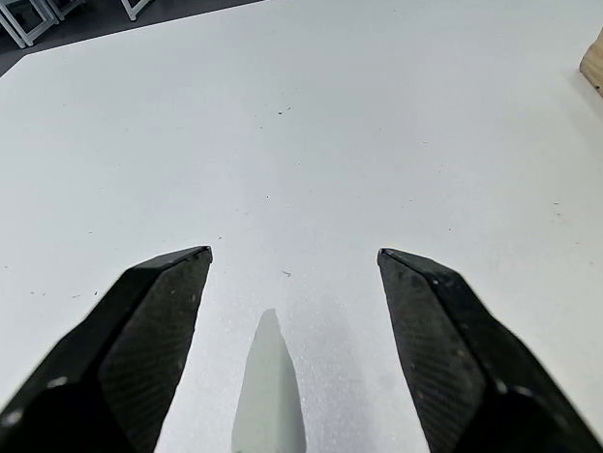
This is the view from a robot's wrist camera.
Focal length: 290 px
Query: In this image, which is closer: the surface at <275, 174> or the surface at <485, 229>?
Result: surface at <485, 229>
Query: Identify whichever of the surface at <347, 314> and the surface at <296, 426> lies farther from the camera.
Result: surface at <347, 314>
Query: which is deeper the surface at <177, 238> or the surface at <268, 395>
Result: surface at <177, 238>
